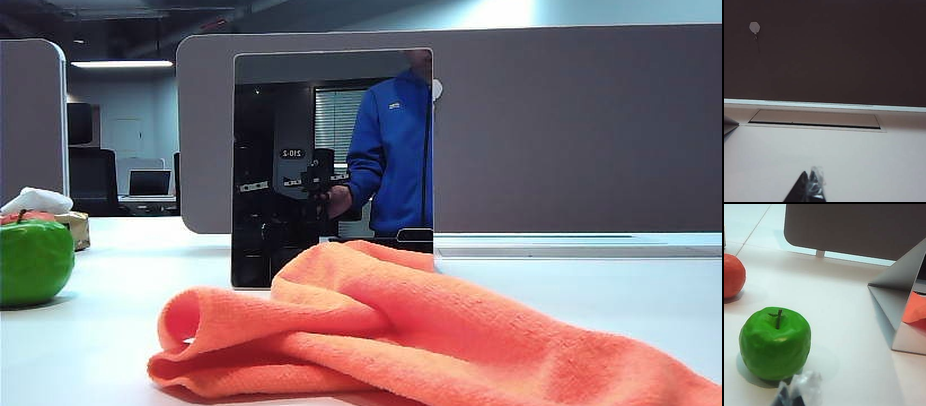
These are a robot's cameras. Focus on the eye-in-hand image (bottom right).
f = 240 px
How far must I translate sideways so my jaws align with the apple at pixel (775, 342)?
Options: right 3.0 centimeters | left 3.0 centimeters
left 3.0 centimeters
In the direction the gripper is pointing, how far off is the apple at pixel (775, 342)?
Options: 12.8 centimeters | 22.7 centimeters | 40.0 centimeters
12.8 centimeters
